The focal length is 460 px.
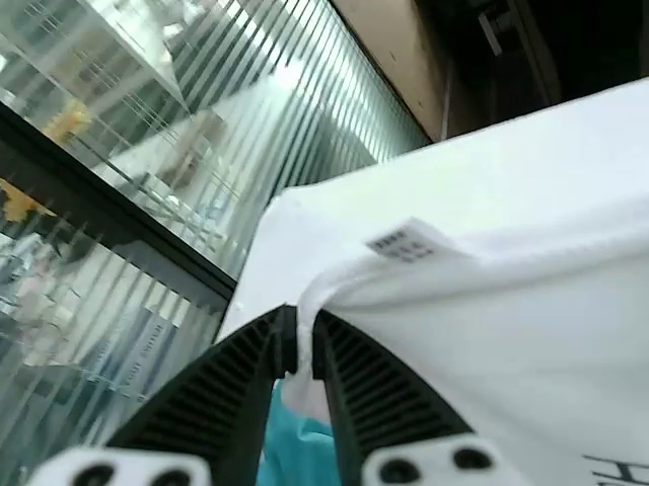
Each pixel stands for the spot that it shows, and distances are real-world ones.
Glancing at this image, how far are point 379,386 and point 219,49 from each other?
1.100 meters

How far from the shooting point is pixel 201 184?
0.932 metres

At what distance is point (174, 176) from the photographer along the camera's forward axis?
0.884m

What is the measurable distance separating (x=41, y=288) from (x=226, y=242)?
35.5cm

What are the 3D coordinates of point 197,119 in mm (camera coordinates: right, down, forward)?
(-265, -261, 958)

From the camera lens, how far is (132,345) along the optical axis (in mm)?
742

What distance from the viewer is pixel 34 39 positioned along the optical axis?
0.744 metres

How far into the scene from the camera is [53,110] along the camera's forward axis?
74.4 cm

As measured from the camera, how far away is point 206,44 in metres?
1.025

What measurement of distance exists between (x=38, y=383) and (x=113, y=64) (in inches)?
22.06

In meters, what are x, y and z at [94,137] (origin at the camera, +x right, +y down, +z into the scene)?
(-0.392, -0.184, 0.786)

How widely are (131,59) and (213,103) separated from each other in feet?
0.614

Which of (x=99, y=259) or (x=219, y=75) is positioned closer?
(x=99, y=259)

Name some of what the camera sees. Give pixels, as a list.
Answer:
- small label (406, 244)
- white shirt (487, 305)

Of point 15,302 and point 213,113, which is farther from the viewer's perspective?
point 213,113

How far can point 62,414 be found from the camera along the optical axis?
2.102 feet

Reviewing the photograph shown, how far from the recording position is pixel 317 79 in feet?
4.388

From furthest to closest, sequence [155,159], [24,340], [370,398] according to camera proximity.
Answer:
[155,159] > [24,340] > [370,398]
